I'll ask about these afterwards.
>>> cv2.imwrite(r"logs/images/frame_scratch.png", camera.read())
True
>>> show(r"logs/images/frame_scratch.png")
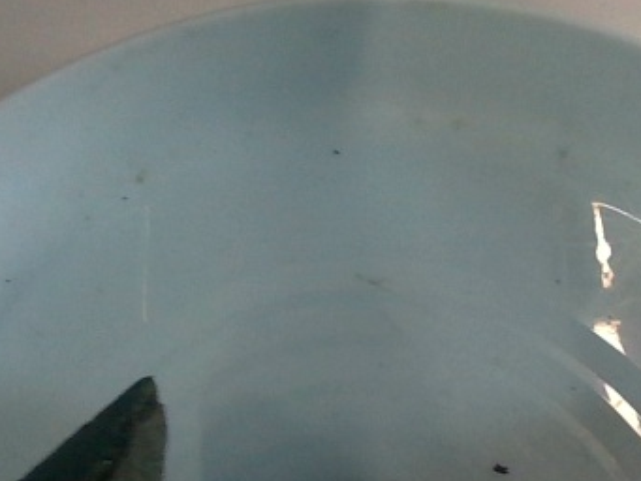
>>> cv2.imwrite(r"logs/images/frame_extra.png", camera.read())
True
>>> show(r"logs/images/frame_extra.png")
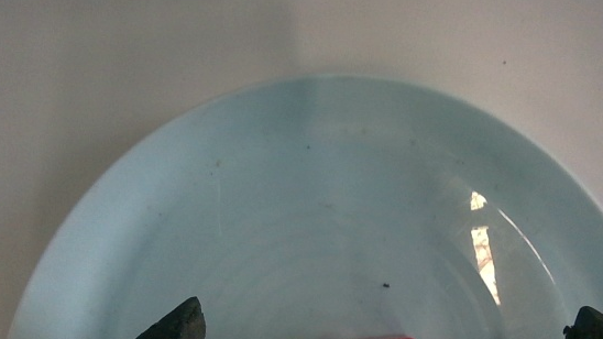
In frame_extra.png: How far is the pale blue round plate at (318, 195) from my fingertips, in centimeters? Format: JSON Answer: {"result_cm": 5.7}
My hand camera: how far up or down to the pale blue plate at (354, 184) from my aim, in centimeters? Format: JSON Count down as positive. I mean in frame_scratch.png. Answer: {"down_cm": -1.8}
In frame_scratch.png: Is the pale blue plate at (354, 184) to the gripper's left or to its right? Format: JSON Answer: {"result": "left"}
